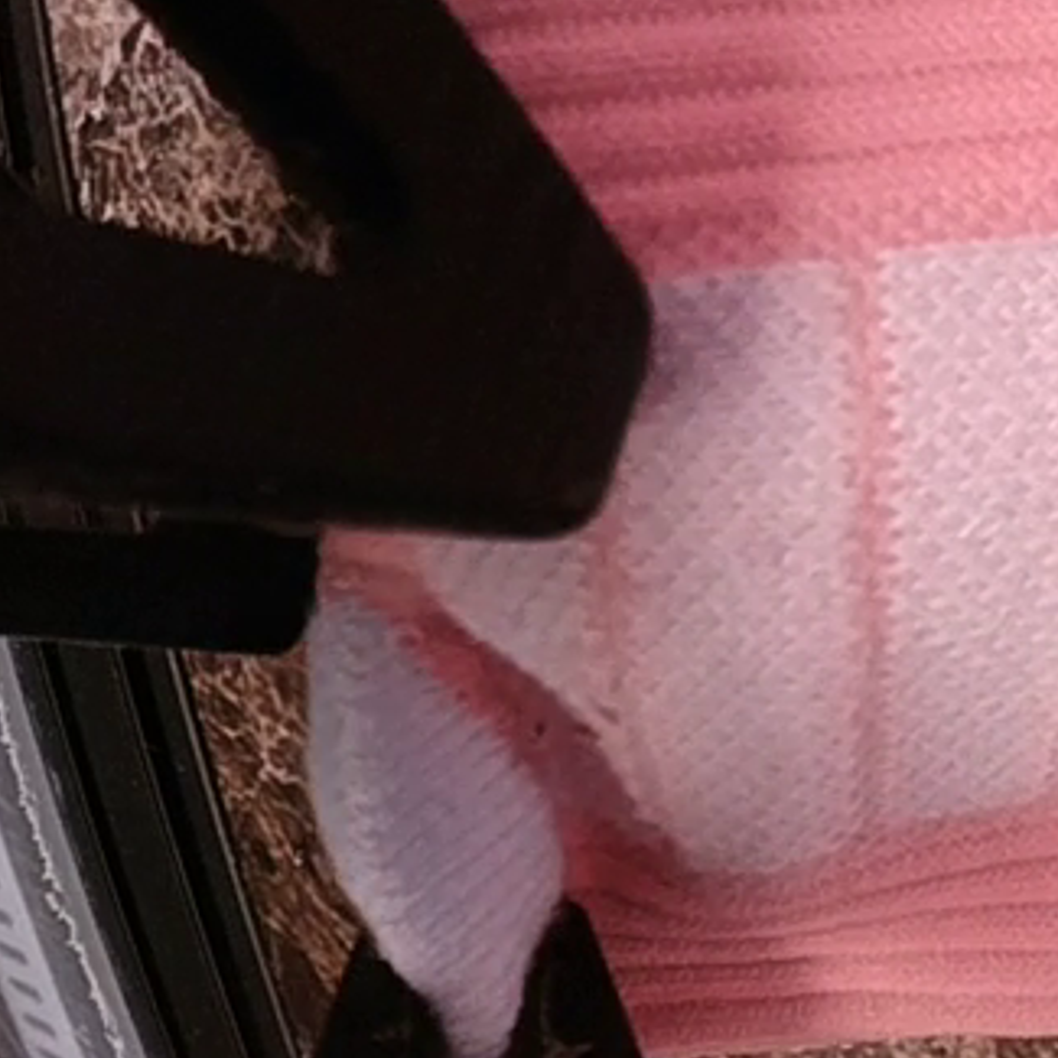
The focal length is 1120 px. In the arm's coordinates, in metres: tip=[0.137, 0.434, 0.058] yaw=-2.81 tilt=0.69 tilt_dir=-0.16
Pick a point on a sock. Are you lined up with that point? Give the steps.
Sock: at (1030, 652)
Spot straight below the gripper: (736, 718)
Gap right in the image: about 0.032 m
Gap up in the image: about 0.024 m
Image right, in the arm's axes = (cos(yaw), sin(yaw)) = (cos(-2.81), sin(-2.81)) = (-0.946, -0.326)
Image up, in the arm's axes = (-sin(yaw), cos(yaw)) = (0.326, -0.946)
Move = gap right * image right + gap up * image up = 0.032 * (-0.946, -0.326) + 0.024 * (0.326, -0.946) = (-0.022, -0.033) m
Goal = tip + move = (0.137, 0.434) + (-0.022, -0.033) = (0.115, 0.401) m
Distance to move = sqrt((-0.022)^2 + (-0.033)^2) = 0.040 m
Lined up (within 0.02 m)? 0.040 >= 0.02, so no
